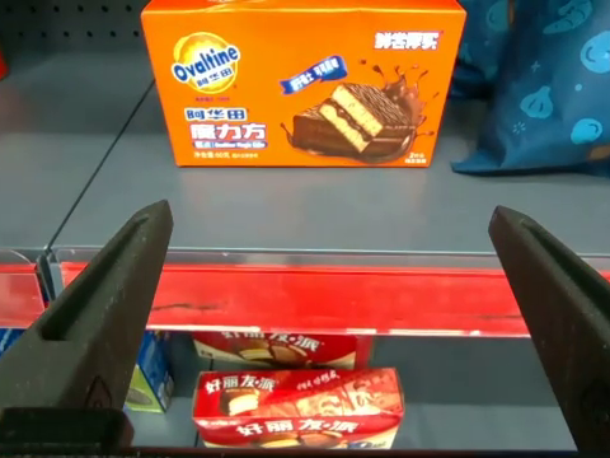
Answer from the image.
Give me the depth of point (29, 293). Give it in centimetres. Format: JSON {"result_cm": 24.5}
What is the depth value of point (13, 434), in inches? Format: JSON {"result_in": 2.3}
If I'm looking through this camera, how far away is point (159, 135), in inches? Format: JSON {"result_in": 12.9}
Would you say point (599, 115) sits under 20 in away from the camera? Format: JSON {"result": true}
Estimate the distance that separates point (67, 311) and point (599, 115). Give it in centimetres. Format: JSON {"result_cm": 28.5}
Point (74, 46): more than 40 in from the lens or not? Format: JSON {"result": false}
